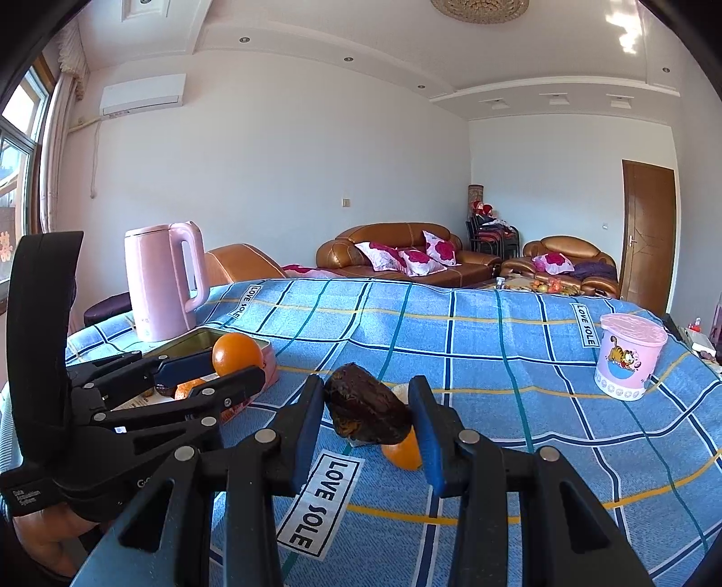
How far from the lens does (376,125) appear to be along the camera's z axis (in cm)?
275.9

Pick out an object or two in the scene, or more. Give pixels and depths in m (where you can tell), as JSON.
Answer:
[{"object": "pink lidded tub", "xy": [629, 361]}, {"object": "dark wrinkled fruit", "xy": [368, 408], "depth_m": 0.103}]

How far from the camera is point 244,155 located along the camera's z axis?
2.027 meters

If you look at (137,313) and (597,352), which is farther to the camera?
(137,313)

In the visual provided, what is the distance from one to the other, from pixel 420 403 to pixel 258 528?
70 mm

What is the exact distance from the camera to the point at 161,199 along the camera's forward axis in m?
1.685

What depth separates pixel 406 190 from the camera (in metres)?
3.242

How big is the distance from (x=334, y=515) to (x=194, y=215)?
2435 mm

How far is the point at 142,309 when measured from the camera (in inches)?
15.66

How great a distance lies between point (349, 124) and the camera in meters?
2.565

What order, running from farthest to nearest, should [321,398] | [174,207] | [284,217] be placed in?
[284,217] → [174,207] → [321,398]

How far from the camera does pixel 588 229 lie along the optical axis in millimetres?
2774

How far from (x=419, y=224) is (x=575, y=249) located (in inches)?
82.28

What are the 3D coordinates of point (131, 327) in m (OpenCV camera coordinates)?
(-0.504, 0.035, 0.443)

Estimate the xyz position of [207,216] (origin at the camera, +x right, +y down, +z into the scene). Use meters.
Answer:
(-1.327, -0.804, 1.977)

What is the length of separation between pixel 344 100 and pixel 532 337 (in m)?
3.210

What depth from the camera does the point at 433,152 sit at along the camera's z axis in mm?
3404

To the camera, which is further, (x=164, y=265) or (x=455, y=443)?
(x=164, y=265)
